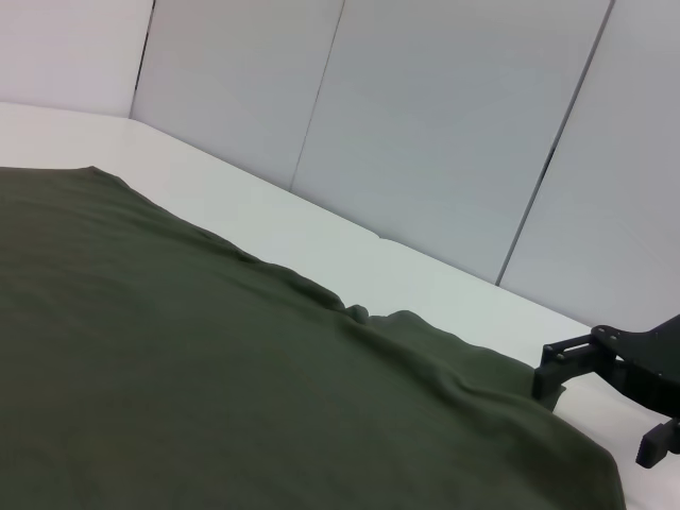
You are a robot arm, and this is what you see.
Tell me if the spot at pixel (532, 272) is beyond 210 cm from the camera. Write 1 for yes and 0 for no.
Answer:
0
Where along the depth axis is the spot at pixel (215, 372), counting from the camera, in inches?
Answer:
I'd say 17.3 in.
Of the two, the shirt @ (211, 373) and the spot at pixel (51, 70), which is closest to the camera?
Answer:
The shirt @ (211, 373).
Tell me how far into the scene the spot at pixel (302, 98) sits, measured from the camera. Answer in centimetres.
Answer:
Maybe 105.9 cm.
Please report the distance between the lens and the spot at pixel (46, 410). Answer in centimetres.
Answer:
Around 34.9 cm.
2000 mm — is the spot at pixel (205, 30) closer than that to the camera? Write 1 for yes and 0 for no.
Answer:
1
